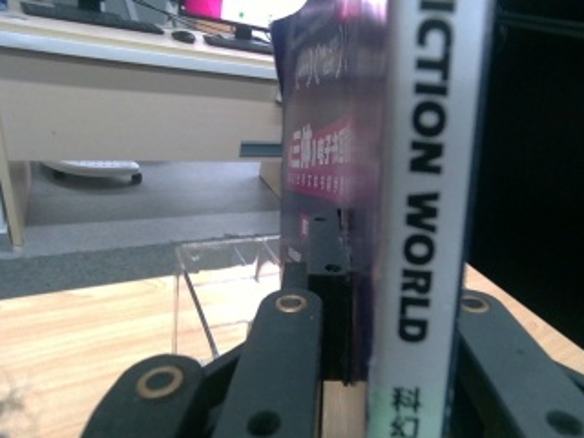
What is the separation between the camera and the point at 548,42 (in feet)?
3.944

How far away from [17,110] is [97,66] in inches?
10.49

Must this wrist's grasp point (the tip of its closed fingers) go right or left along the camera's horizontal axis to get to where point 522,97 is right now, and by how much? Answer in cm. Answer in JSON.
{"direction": "right", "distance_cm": 78.4}

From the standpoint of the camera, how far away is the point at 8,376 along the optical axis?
36.4cm

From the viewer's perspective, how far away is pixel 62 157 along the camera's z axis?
4.423ft

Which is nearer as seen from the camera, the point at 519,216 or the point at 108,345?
the point at 108,345

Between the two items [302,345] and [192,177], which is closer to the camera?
[302,345]

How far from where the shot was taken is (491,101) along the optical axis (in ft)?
4.698

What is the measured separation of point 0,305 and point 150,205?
142.3 cm

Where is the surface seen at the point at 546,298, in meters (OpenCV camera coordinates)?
(0.892, 0.278, 1.326)

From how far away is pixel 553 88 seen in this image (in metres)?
1.211

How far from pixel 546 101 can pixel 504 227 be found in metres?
0.470

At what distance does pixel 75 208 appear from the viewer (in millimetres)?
1663

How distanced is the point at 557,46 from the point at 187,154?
4.305 feet

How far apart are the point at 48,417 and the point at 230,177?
1.935 metres

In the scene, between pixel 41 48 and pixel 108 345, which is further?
pixel 41 48

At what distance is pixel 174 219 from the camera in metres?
1.736

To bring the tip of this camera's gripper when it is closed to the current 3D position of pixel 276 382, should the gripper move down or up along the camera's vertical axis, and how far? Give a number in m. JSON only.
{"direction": "down", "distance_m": 0.017}

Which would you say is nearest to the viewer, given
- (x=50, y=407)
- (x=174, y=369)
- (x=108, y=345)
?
(x=174, y=369)

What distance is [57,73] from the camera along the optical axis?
1216 mm

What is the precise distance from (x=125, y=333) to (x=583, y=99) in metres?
1.358

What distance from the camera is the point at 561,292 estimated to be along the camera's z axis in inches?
50.13

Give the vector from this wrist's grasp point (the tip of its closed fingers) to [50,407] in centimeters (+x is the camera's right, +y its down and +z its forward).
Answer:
(-22.1, 15.4, 23.2)

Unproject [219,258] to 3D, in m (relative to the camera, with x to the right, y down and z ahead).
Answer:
(-0.066, 0.036, 0.368)

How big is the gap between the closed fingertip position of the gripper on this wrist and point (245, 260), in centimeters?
27.8

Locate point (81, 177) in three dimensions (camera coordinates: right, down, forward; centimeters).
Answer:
(-98.3, -19.3, 189.9)

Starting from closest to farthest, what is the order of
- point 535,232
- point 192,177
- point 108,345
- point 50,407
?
point 50,407
point 108,345
point 535,232
point 192,177
